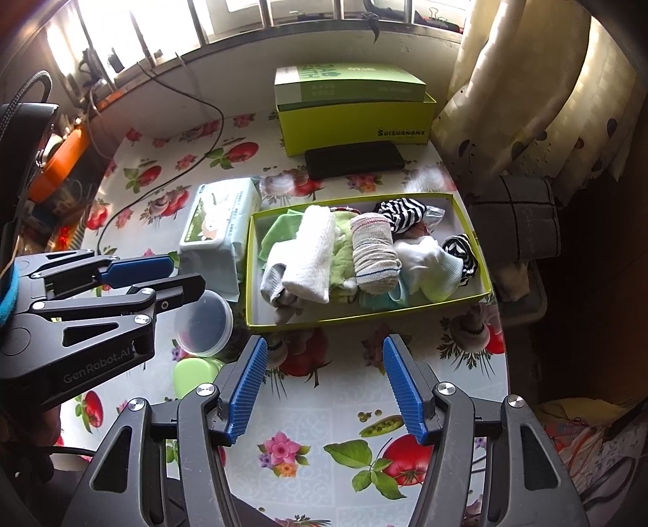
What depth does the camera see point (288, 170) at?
39.6 centimeters.

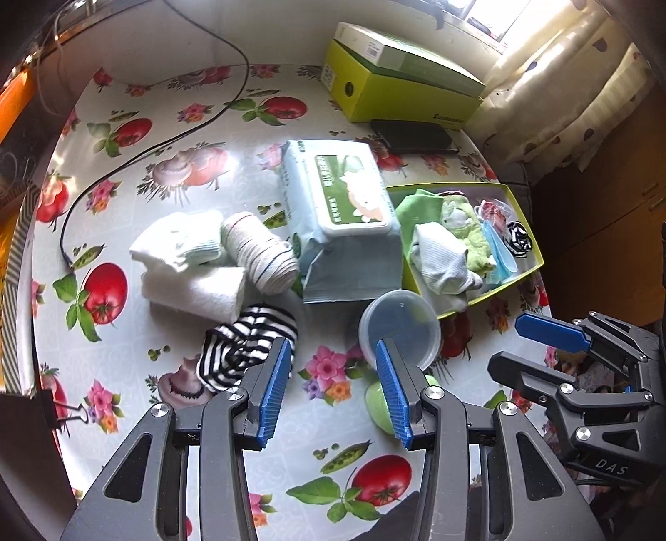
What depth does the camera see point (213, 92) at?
30.9 centimeters.

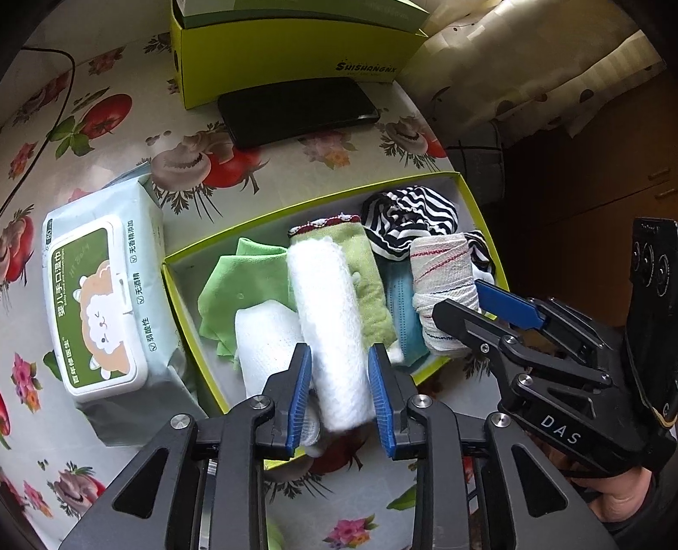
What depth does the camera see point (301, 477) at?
17.0 centimeters.

